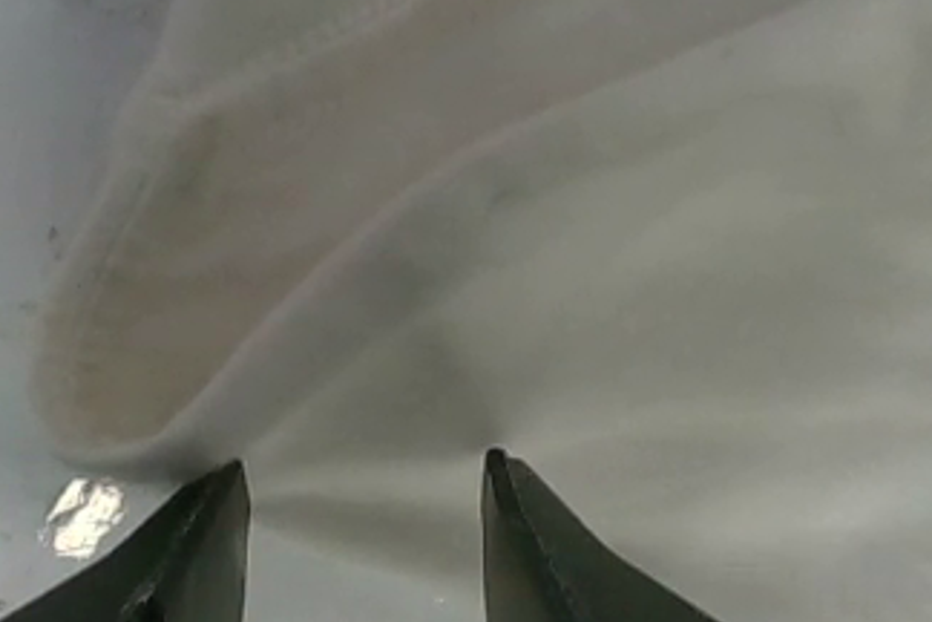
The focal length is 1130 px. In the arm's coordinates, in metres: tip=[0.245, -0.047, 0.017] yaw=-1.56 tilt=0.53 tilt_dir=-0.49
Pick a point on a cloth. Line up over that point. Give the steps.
Cloth: at (619, 116)
Going straight down, the gripper lands at: (340, 460)
Offset right in the picture ≈ 0.036 m
Offset up in the picture ≈ 0.046 m
Picture right, in the arm's axes = (cos(yaw), sin(yaw)) = (cos(-1.56), sin(-1.56)) = (0.011, -1.000)
Picture up, in the arm's axes = (-sin(yaw), cos(yaw)) = (1.000, 0.011)
Move = offset right × picture right + offset up × picture up = 0.036 × (0.011, -1.000) + 0.046 × (1.000, 0.011) = (0.046, -0.035) m
New position = tip + move = (0.245, -0.047) + (0.046, -0.035) = (0.291, -0.082) m
Length of the move = √(0.046² + (-0.035)²) = 0.058 m
Lined up already (within 0.02 m)? 0.058 ≥ 0.02, so no
